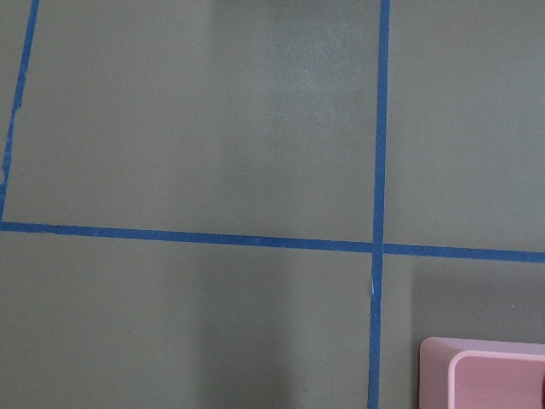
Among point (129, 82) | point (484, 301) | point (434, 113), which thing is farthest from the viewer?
point (129, 82)

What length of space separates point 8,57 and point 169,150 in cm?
22.7

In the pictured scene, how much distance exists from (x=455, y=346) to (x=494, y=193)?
0.166m

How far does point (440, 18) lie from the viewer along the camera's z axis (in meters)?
0.419

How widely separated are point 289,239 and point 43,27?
0.375 m

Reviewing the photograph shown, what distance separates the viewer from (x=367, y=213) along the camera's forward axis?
1.298ft

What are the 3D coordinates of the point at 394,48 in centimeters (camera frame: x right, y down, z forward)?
(12.9, -16.4, 41.8)

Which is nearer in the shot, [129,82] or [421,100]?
[421,100]

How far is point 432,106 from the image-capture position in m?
0.406

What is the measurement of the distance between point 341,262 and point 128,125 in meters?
0.270

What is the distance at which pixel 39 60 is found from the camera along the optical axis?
0.448 meters

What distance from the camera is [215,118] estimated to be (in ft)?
1.385

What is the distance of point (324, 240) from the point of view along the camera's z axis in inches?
15.56

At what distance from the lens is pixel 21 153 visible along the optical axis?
0.433 m

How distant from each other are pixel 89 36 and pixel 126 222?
0.723ft

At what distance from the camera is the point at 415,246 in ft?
1.272

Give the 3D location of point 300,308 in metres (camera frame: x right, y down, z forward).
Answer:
(0.026, 0.103, 0.388)

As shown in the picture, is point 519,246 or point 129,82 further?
point 129,82

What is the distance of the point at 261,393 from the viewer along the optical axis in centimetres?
37.9

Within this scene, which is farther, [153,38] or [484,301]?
[153,38]

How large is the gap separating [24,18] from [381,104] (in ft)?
1.387

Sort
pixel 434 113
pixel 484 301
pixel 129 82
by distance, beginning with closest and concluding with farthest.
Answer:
1. pixel 484 301
2. pixel 434 113
3. pixel 129 82

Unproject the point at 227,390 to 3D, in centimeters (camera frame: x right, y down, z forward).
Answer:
(-4.4, 18.2, 38.2)
